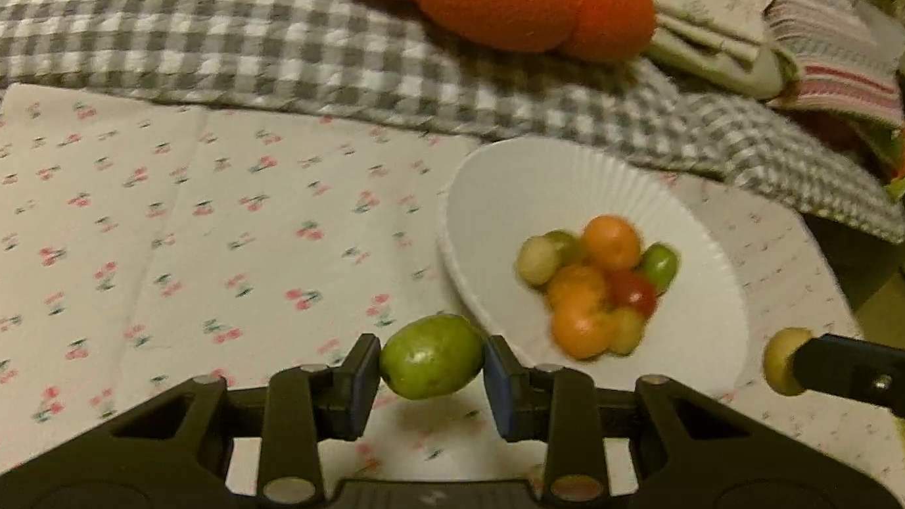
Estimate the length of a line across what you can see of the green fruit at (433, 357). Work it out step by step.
Physical size: about 2.6 cm
Opposite edges: (424, 317), (442, 396)
Size in pixels = sqrt((442 - 424)^2 + (396 - 317)^2) = 81 px
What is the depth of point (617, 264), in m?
0.29
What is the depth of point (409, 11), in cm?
39.0
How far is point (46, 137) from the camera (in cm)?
27.1
